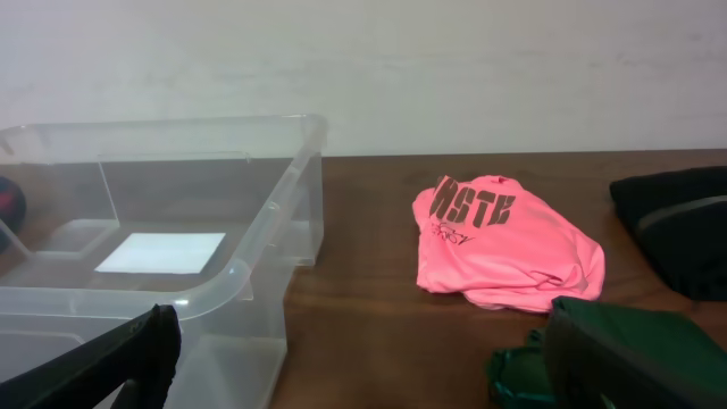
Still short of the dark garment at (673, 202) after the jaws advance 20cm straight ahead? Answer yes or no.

Yes

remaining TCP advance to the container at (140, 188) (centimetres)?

Approximately 33.6cm.

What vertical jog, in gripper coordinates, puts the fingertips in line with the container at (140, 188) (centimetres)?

The TCP, moving up or down in the end effector's frame to center on the container at (140, 188), needs to go 9.6cm down.

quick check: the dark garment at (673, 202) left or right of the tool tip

Right, no doubt.

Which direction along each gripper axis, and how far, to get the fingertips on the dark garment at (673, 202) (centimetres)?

The gripper should go 30.8cm right, 7.9cm down and 25.9cm forward.

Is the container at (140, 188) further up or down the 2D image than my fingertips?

In the 2D image, the container at (140, 188) appears further up.

